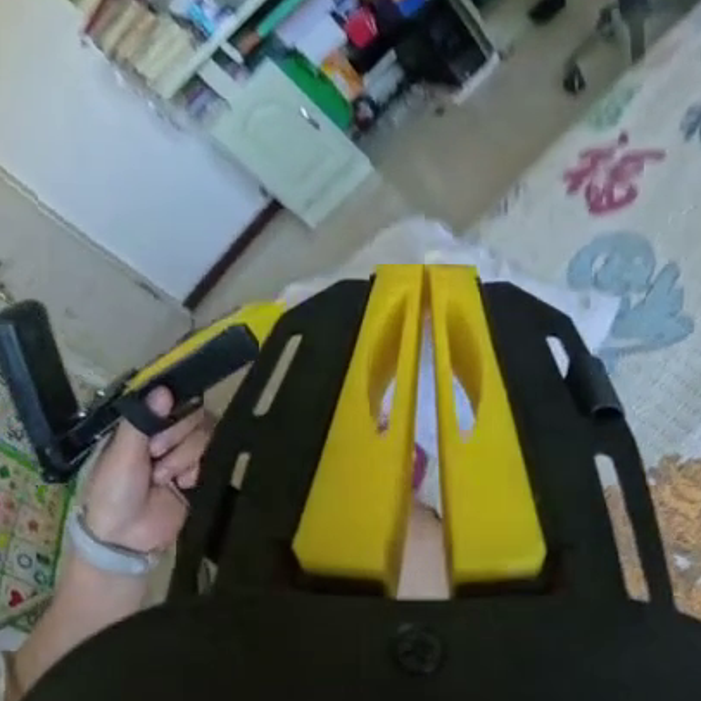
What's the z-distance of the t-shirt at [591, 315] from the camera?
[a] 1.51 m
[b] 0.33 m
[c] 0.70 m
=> [b] 0.33 m
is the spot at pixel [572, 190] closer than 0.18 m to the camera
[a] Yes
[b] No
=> [b] No
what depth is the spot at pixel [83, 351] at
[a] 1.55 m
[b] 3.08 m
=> [a] 1.55 m
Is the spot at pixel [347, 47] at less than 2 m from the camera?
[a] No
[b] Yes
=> [b] Yes
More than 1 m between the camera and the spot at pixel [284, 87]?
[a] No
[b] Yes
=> [b] Yes
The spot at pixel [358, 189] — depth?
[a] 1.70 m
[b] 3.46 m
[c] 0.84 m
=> [a] 1.70 m
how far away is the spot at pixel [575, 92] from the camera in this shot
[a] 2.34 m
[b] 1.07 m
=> [b] 1.07 m
